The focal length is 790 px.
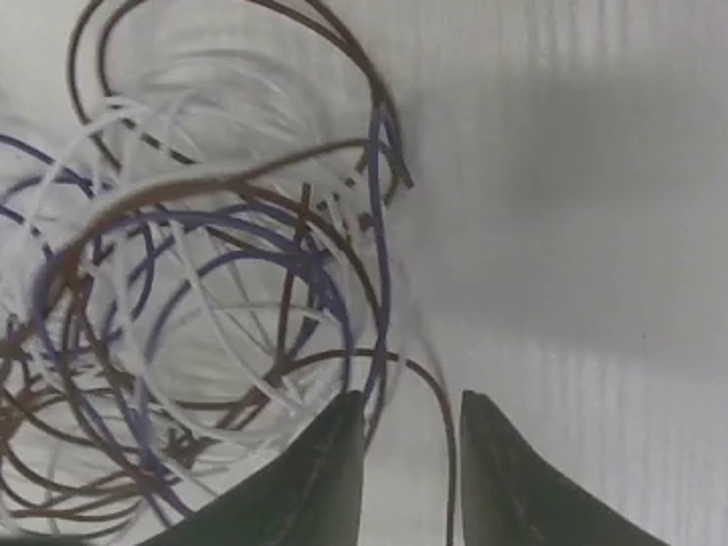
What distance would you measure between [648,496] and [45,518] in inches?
6.66

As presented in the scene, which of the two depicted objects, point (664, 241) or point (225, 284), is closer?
point (664, 241)

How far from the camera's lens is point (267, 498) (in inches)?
3.69

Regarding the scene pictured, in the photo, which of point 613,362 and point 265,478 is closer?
point 265,478

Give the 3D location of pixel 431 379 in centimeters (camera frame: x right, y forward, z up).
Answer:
(1.7, 19.5, -2.6)

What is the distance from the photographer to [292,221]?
0.617ft

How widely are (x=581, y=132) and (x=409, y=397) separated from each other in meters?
0.077

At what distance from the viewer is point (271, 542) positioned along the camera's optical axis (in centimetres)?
7.9

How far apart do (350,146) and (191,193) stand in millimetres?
40

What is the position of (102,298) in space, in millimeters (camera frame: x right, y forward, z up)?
(-61, 192, -6)

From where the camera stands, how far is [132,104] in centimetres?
20.2

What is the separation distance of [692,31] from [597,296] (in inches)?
2.26

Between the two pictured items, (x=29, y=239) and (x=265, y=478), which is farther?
(x=29, y=239)

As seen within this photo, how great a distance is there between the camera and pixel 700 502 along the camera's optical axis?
0.180 m

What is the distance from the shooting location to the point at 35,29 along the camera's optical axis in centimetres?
20.5

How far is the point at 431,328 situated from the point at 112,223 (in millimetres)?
77

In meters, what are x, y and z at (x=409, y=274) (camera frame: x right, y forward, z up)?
(0.011, 0.189, 0.000)

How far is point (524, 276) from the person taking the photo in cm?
17.9

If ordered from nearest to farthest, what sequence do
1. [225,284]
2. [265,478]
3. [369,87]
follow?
[265,478], [369,87], [225,284]

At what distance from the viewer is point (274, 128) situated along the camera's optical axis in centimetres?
19.0

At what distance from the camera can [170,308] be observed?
0.646 feet

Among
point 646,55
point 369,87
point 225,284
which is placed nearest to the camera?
point 646,55
